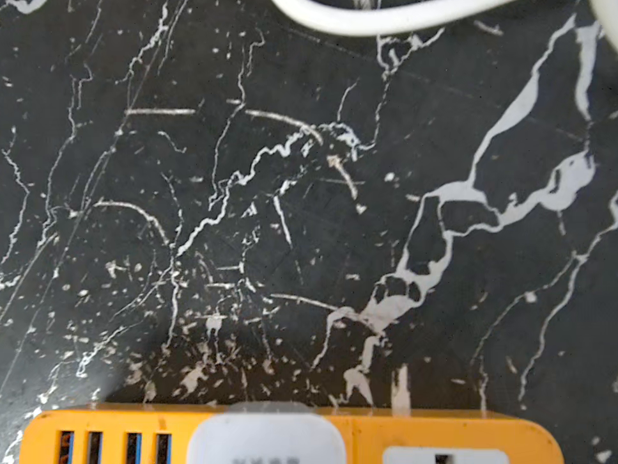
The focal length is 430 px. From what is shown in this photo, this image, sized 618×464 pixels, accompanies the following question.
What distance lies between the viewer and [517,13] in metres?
0.16

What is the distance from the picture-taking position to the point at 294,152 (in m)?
0.16

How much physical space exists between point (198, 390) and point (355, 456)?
6.5 centimetres

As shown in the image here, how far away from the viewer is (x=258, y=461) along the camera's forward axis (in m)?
0.07

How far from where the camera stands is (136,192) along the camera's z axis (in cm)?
16.5

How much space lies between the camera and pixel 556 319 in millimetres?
150

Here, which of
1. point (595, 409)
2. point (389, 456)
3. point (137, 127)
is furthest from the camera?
point (137, 127)

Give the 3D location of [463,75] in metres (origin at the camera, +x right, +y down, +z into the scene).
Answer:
(0.053, -0.050, 0.161)

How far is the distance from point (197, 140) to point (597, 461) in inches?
6.85

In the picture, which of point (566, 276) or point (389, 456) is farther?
point (566, 276)

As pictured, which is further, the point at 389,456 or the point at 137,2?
the point at 137,2

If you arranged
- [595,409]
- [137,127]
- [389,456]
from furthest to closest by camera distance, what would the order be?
[137,127]
[595,409]
[389,456]

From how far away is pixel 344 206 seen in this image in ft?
0.52

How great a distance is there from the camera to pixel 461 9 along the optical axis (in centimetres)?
15.4

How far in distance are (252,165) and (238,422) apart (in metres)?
0.11

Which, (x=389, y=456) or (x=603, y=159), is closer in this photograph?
(x=389, y=456)

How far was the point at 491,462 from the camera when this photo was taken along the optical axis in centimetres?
11.9

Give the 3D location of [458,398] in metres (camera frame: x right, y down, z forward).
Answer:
(0.051, 0.054, 0.149)

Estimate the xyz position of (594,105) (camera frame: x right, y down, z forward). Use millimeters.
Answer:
(94, -38, 157)

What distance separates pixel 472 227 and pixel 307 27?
0.09 m

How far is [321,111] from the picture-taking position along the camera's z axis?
6.43 inches

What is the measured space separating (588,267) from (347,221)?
3.19 inches

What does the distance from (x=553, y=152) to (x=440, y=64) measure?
0.05 m
